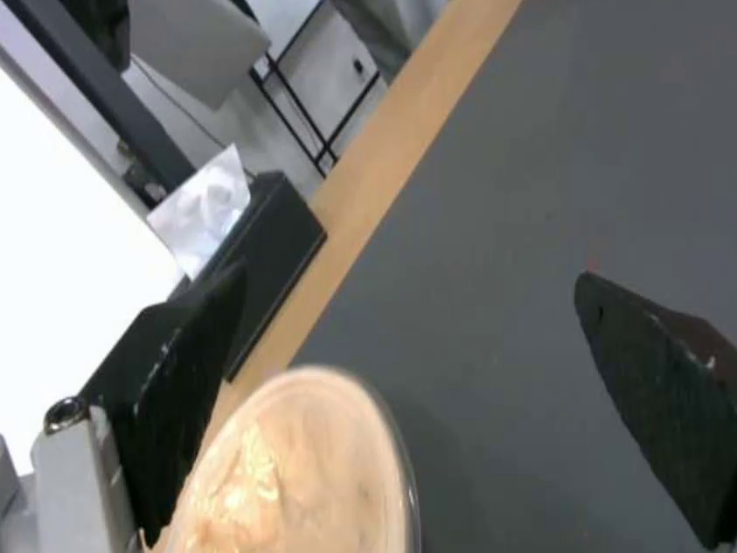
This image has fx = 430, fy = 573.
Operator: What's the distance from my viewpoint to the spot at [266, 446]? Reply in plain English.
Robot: Somewhere near 12.1 in.
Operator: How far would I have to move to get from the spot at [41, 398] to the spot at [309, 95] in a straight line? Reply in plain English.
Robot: I'd say 97.7 in.
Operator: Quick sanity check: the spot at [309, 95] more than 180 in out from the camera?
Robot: no
